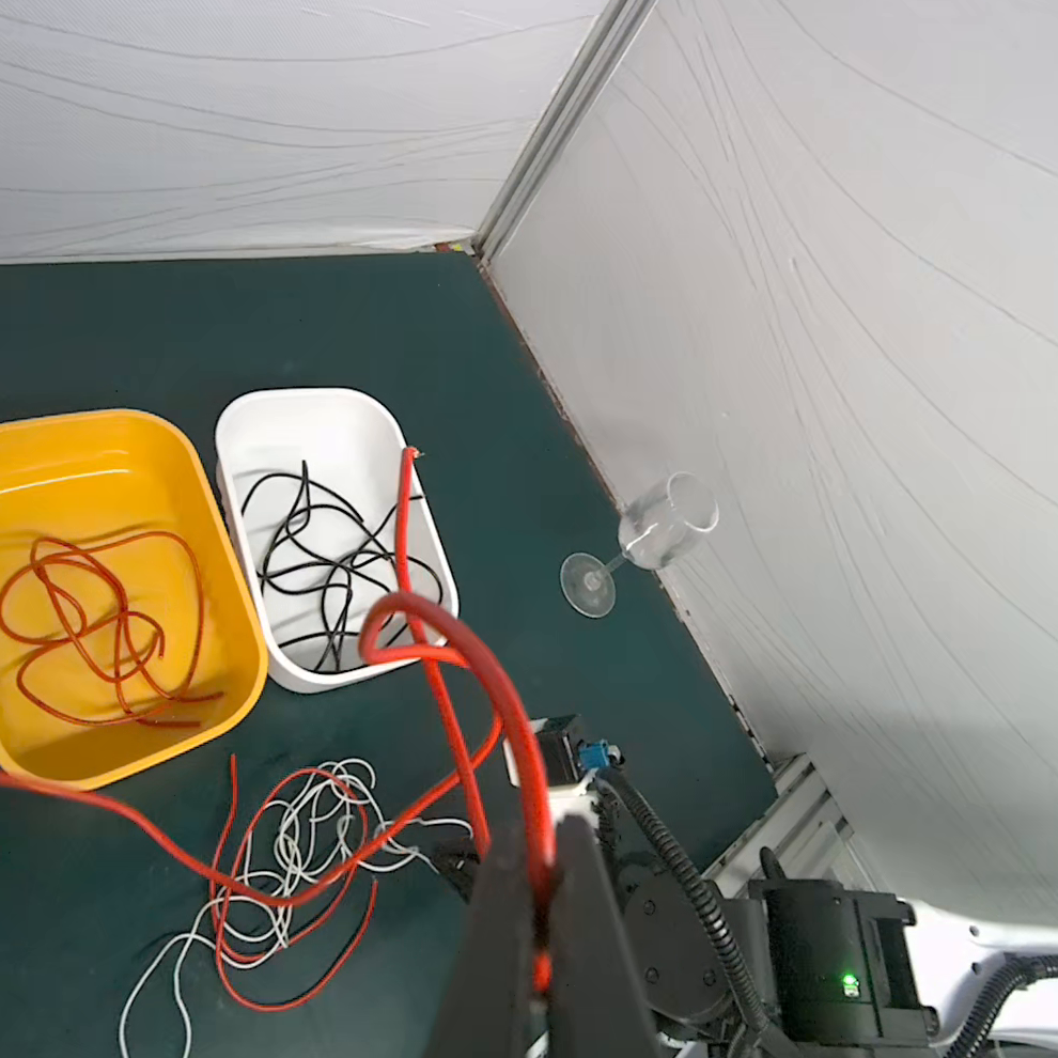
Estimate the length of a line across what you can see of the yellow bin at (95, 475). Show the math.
Physical size ≈ 24.7 cm
Opposite edges: (55, 416), (144, 768)
Apparent size = √((144 − 55)² + (768 − 416)²) = 363 px
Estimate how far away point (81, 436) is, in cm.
54.2
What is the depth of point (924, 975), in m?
0.378
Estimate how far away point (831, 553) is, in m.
0.729
